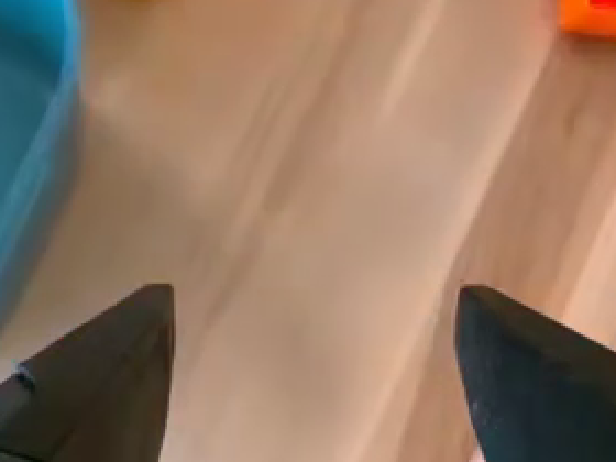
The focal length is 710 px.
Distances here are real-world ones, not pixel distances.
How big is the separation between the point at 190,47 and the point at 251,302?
0.097m

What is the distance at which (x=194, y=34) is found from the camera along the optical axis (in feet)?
0.860

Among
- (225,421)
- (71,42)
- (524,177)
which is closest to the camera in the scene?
(71,42)

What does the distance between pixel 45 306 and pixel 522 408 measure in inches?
7.58

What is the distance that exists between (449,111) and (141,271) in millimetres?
128

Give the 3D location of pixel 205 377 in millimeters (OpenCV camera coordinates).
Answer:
(-35, 50, 245)

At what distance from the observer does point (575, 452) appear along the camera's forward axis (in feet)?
0.257

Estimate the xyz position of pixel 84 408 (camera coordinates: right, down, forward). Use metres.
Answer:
(-0.021, 0.017, 0.066)

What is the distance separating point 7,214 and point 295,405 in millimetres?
123

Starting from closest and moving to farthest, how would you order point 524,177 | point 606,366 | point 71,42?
point 606,366 < point 71,42 < point 524,177

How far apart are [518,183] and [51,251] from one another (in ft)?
0.560

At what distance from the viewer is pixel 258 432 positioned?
245mm

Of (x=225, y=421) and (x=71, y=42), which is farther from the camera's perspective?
(x=225, y=421)

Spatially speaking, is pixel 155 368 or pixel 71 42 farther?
pixel 71 42

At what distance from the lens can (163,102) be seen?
0.257 meters

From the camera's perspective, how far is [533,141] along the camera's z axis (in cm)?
27.2

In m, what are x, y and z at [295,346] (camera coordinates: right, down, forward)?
(-0.005, 0.040, 0.250)

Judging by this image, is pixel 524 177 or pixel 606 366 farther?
pixel 524 177

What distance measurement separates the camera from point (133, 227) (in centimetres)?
25.0

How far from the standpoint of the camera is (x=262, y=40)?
0.265m

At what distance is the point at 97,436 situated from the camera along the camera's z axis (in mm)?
69

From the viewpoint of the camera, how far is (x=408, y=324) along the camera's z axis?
256 mm

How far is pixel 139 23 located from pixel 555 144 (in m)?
0.163
